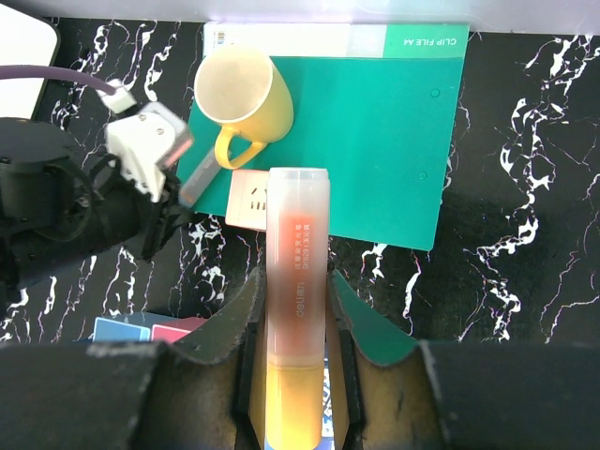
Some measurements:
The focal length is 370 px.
The direct distance between the yellow cup at pixel [240, 89] and the pink cube at pixel [170, 332] works out to 26.5 cm.
Seen from the camera, the yellow cup at pixel [240, 89] lies at a depth of 39.4 cm.
The pink cube at pixel [170, 332] has a depth from the camera of 37.1 cm.
For the yellow cup at pixel [240, 89], the width is 8.6 cm.
